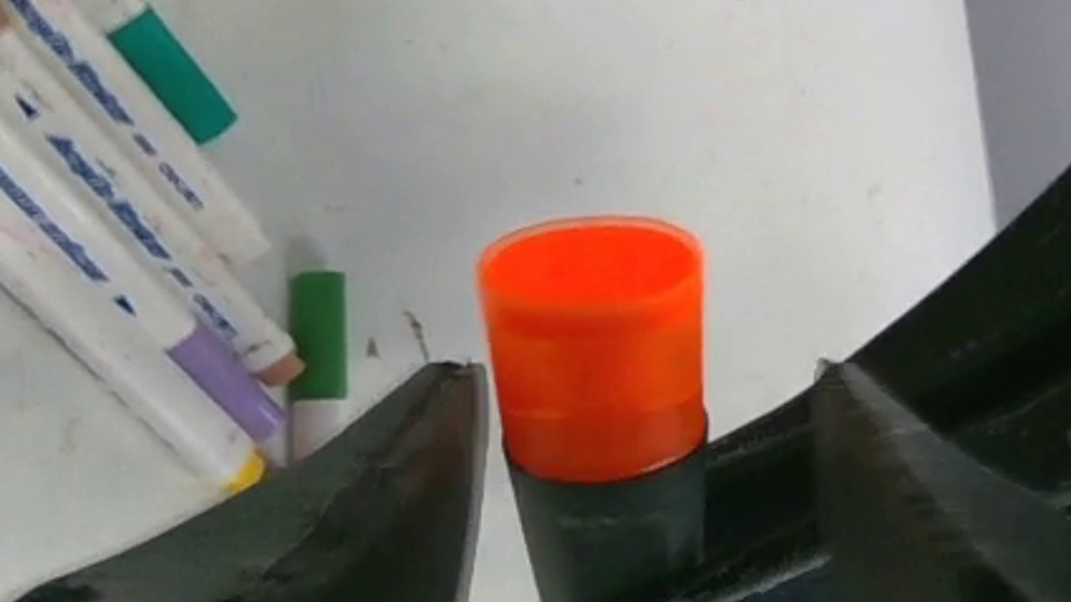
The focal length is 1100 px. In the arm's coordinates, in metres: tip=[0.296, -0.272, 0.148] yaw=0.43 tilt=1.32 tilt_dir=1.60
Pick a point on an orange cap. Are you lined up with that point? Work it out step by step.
Orange cap: pixel (585, 280)
Spot straight below the gripper: (112, 420)
Error right in the picture ≈ -0.024 m, after correcting for the viewing angle (in raw pixels, the point is right of the landing spot)
Error up in the picture ≈ 0.010 m
Picture right, in the arm's axes = (cos(yaw), sin(yaw)) = (cos(0.43), sin(0.43)) = (0.909, 0.417)
Picture up, in the arm's axes = (-sin(yaw), cos(yaw)) = (-0.417, 0.909)
Move = error right * picture right + error up * picture up = -0.024 * (0.909, 0.417) + 0.010 * (-0.417, 0.909) = (-0.026, -0.001) m
Target = tip + move = (0.296, -0.272) + (-0.026, -0.001) = (0.270, -0.273) m
Length of the move = sqrt((-0.026)^2 + (-0.001)^2) = 0.026 m
Lined up (within 0.02 m)? 0.026 >= 0.02, so no
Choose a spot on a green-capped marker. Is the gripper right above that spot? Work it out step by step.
Green-capped marker: pixel (149, 46)
Spot straight below the gripper: (112, 420)
Error right in the picture ≈ -0.005 m, after correcting for the viewing angle (in raw pixels, the point is right of the landing spot)
Error up in the picture ≈ 0.077 m
Picture right, in the arm's axes = (cos(yaw), sin(yaw)) = (cos(0.43), sin(0.43)) = (0.909, 0.417)
Picture up, in the arm's axes = (-sin(yaw), cos(yaw)) = (-0.417, 0.909)
Move = error right * picture right + error up * picture up = -0.005 * (0.909, 0.417) + 0.077 * (-0.417, 0.909) = (-0.037, 0.068) m
Target = tip + move = (0.296, -0.272) + (-0.037, 0.068) = (0.259, -0.204) m
Length of the move = sqrt((-0.037)^2 + 0.068^2) = 0.077 m
Lined up (within 0.02 m)? 0.077 >= 0.02, so no
